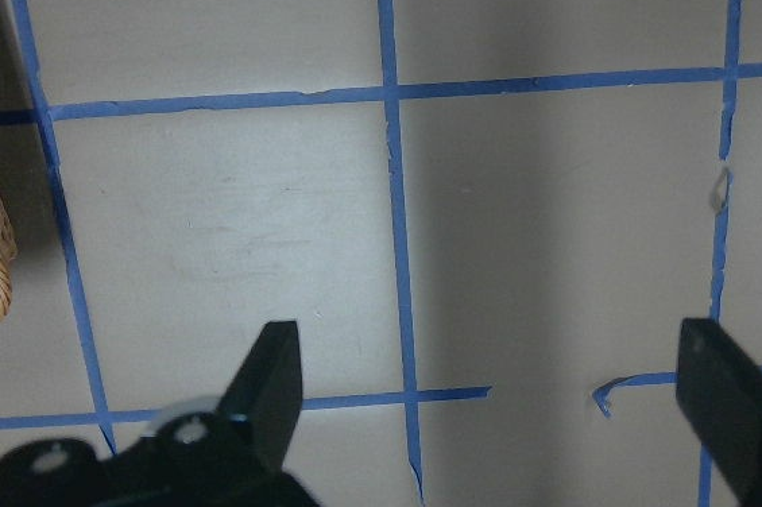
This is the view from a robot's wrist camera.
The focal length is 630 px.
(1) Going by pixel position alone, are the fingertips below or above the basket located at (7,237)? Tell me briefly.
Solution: The fingertips appear below the basket located at (7,237) in the picture.
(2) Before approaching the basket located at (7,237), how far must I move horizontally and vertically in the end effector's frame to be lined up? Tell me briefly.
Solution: Shift 12.4 in left and 2.1 in down.
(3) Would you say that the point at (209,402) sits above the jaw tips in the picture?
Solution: No.
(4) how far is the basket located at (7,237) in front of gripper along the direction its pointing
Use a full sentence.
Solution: Depth-wise, along the approach, the basket located at (7,237) lies in front of the fingers by 10.1 in.
